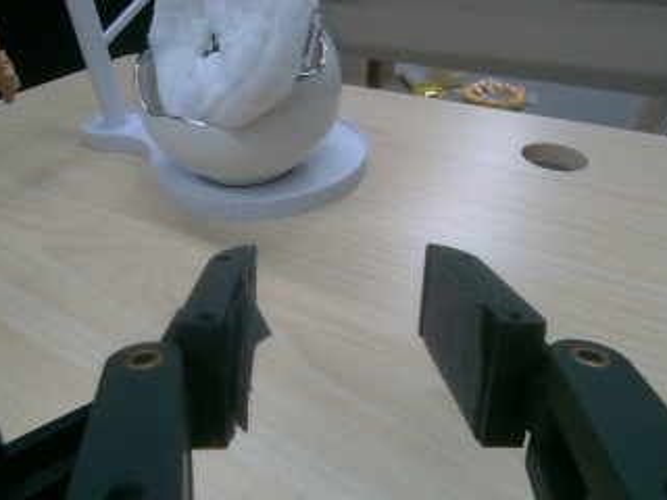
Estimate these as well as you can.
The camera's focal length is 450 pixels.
Distance of pixel (584, 453) relative to pixel (511, 140), in cm?
Answer:
As the crow flies, pixel (511, 140) to pixel (584, 453) is 38.6 centimetres.
distance camera pixel (511, 140)
Measure in cm.
Answer:
From where the picture was taken, pixel (511, 140) is about 40.4 centimetres away.
Is pixel (382, 53) farther from the camera than pixel (453, 96), or is it the other way around?
Answer:
Depth comparison of pixel (382, 53) and pixel (453, 96): the farther is pixel (453, 96).
Can you estimate how far pixel (144, 155) is from pixel (453, 96), in cm?
Answer:
Pixel (453, 96) and pixel (144, 155) are 209.3 centimetres apart.
which one is more distant pixel (144, 155) or pixel (536, 330)
Answer:
Of the two, pixel (144, 155) and pixel (536, 330), the farther is pixel (144, 155).
Let me know the depth of pixel (588, 188). Measure in cm.
Answer:
Pixel (588, 188) is at a depth of 34.1 centimetres.
What's the camera's distance to pixel (584, 453), in cm?
Answer:
Along the camera's viewing axis, pixel (584, 453) is 5.8 centimetres out.
How far do you reckon pixel (588, 188) is from pixel (536, 330), in cm?
Answer:
A string stretched from pixel (588, 188) to pixel (536, 330) would measure 31.3 centimetres.
